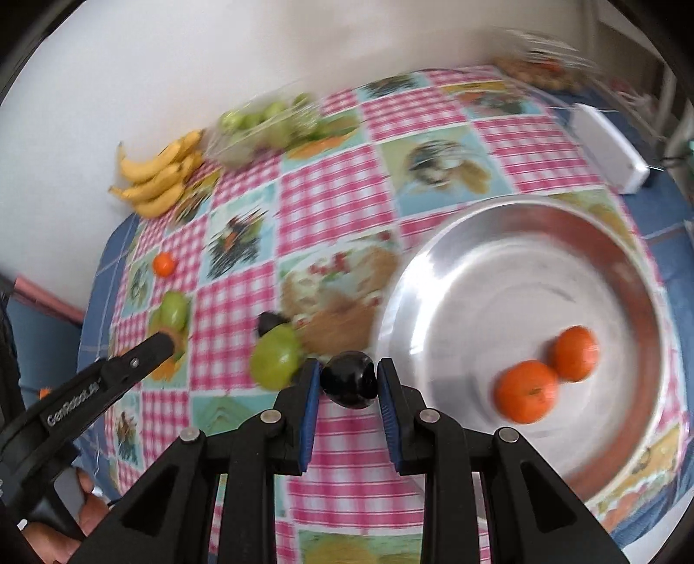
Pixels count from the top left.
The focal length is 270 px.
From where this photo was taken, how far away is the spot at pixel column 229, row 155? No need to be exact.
0.31 m.

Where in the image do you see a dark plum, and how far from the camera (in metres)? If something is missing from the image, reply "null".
column 349, row 380, 0.11 m

